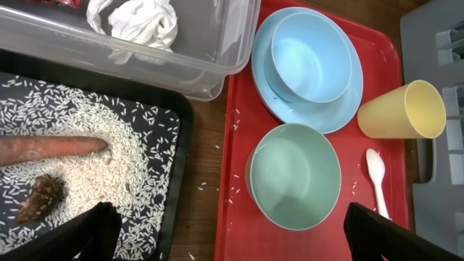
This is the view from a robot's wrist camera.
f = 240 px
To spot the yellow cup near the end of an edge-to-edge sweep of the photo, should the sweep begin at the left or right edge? left
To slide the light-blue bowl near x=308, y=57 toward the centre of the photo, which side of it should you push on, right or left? right
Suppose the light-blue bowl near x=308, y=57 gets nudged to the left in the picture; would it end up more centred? yes
